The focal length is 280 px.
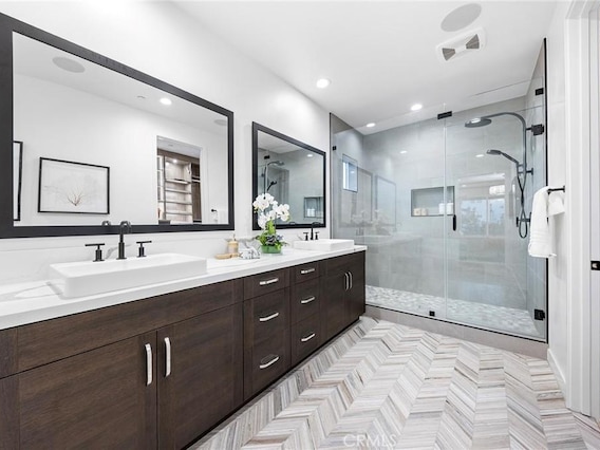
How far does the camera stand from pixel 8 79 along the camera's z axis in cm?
110

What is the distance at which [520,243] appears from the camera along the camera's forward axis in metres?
2.91

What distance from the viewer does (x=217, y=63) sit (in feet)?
6.70

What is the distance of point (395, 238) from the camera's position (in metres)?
3.64

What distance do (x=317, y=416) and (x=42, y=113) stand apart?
2.07 metres

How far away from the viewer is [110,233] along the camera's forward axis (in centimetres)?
141

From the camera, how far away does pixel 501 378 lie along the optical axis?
2014 millimetres

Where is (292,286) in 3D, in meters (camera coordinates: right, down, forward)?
(-0.06, 0.44, 1.95)

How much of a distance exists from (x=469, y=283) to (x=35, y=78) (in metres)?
3.87

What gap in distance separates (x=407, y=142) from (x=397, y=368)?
8.80 ft

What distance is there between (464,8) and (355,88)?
3.79 ft

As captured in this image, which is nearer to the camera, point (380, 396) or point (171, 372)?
point (171, 372)

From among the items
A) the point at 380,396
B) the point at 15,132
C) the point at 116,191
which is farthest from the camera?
the point at 380,396

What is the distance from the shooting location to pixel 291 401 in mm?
1693

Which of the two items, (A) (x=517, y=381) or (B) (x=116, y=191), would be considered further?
(A) (x=517, y=381)

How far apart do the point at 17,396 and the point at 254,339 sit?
1.03 m

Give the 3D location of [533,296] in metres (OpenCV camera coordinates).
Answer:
(2.15, 0.66, 2.67)

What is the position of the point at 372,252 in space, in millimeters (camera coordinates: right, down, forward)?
(957, 376, 3763)

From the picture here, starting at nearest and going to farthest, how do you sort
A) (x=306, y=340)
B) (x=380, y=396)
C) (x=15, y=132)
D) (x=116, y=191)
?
1. (x=15, y=132)
2. (x=116, y=191)
3. (x=380, y=396)
4. (x=306, y=340)

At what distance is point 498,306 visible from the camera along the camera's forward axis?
3.05 metres

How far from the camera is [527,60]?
2.53m

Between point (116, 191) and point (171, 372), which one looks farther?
point (116, 191)

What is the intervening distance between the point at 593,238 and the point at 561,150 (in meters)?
0.61
